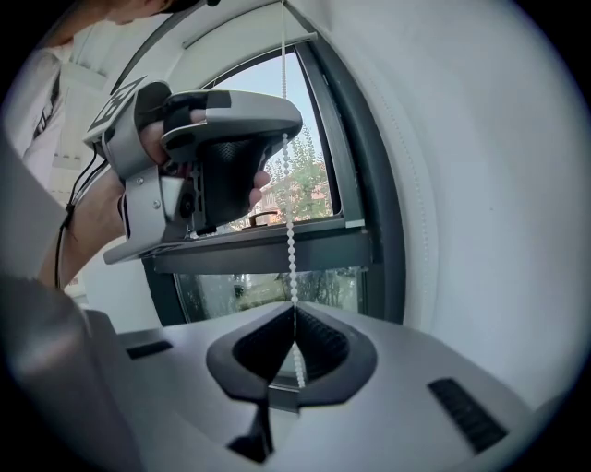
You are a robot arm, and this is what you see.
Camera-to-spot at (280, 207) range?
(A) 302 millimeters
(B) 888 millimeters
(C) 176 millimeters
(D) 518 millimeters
(D)
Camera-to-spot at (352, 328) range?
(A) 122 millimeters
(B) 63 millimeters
(B)
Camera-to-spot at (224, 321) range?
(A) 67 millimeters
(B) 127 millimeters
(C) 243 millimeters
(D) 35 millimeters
(A)
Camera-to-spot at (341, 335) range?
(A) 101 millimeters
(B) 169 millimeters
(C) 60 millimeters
(C)
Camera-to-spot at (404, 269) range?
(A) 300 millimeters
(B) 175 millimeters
(B)
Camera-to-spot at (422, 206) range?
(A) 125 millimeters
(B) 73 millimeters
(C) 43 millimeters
(A)
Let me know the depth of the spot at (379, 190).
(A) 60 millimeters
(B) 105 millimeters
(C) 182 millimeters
(C)
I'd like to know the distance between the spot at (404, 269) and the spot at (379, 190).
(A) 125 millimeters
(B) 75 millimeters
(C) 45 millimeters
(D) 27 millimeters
(A)
